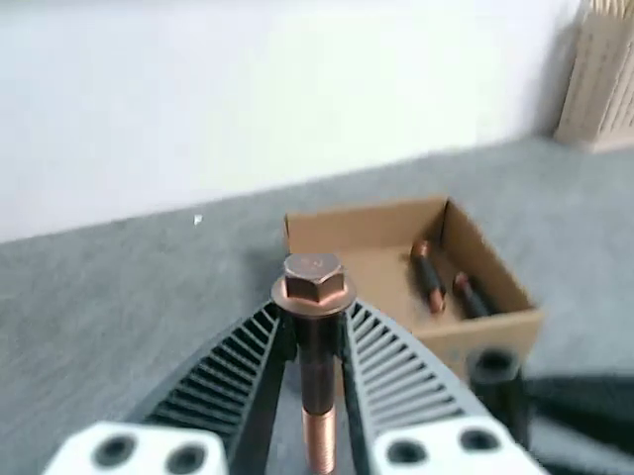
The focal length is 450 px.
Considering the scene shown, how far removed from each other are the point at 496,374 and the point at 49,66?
0.416 meters

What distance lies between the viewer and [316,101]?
1.613 feet

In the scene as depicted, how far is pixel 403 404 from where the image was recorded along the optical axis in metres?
0.086

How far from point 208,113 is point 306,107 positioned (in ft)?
0.350

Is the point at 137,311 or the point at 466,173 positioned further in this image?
the point at 466,173

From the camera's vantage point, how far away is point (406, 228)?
418 millimetres

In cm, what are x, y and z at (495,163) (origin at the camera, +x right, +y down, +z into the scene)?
(24.4, -10.1, 61.0)

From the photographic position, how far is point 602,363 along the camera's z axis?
1.107 feet

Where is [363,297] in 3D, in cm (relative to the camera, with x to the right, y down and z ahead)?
(4.0, 5.2, 38.7)

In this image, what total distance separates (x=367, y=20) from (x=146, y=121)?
0.808 feet

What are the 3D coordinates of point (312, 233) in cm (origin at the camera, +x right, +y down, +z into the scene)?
(-0.4, -0.4, 40.1)

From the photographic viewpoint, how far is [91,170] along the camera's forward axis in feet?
1.444

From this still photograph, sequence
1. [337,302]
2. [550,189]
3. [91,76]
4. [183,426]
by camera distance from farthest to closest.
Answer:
[550,189] → [91,76] → [337,302] → [183,426]

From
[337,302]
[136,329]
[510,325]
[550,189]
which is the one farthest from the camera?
[550,189]

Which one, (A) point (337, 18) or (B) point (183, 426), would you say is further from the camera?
(A) point (337, 18)

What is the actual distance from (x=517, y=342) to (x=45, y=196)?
1.429 ft

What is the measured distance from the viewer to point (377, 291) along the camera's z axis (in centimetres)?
39.4

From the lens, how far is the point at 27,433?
0.282 metres

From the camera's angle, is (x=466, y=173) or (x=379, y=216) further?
(x=466, y=173)

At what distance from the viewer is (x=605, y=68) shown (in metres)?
0.535

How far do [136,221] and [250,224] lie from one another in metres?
0.123

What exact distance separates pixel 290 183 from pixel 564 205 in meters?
0.320

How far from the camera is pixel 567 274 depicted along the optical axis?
0.421 m
